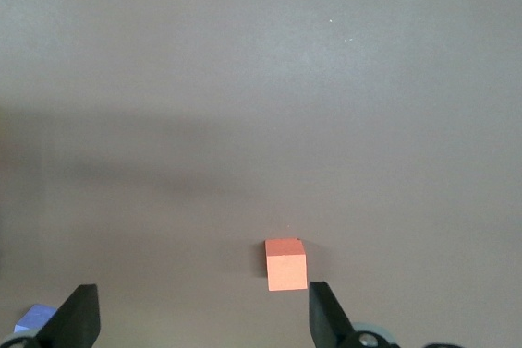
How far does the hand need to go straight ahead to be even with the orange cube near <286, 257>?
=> ~37.1 cm
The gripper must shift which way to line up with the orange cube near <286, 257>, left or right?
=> Right
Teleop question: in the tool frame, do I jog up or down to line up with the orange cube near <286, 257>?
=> Down
